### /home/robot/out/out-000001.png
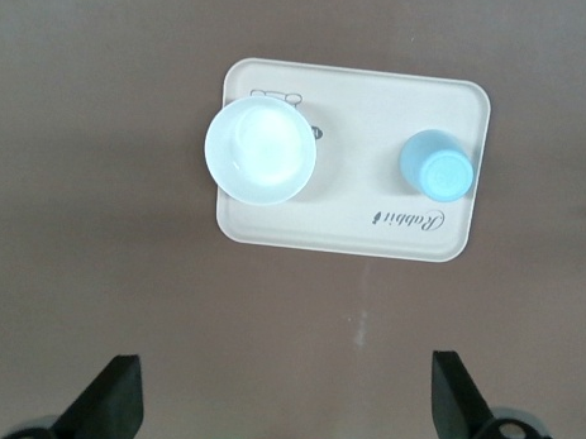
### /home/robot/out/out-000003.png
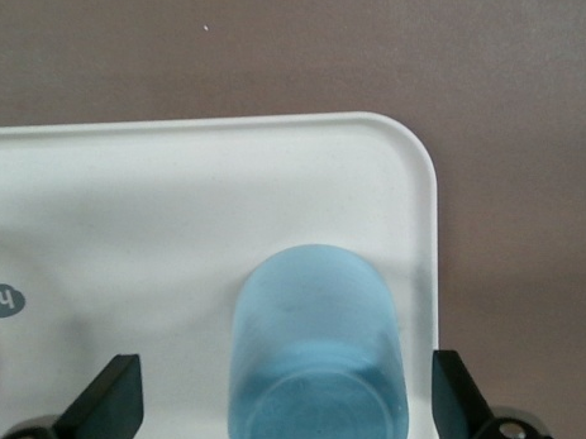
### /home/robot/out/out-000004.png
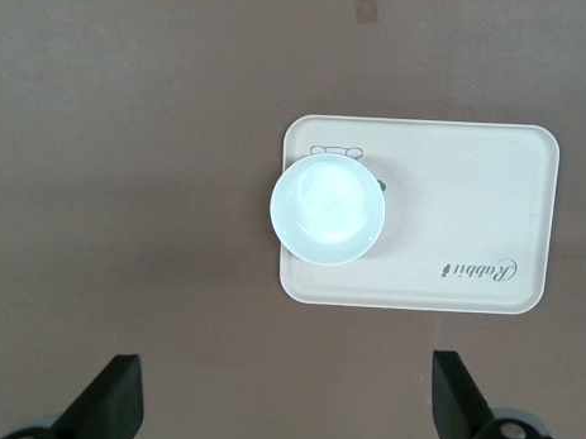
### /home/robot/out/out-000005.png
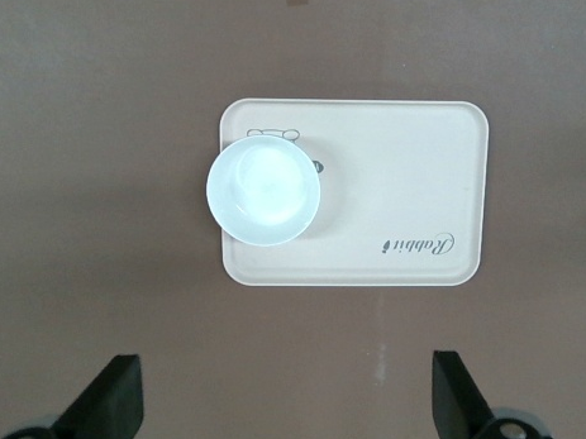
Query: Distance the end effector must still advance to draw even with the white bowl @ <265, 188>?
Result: about 15.4 inches
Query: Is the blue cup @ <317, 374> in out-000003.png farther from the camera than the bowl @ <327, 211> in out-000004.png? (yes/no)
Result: no
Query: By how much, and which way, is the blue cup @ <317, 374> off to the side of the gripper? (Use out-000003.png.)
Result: right by 0.4 inches
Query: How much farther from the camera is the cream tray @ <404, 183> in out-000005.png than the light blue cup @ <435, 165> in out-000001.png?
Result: 3.3 inches
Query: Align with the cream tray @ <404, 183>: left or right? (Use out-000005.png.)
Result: right
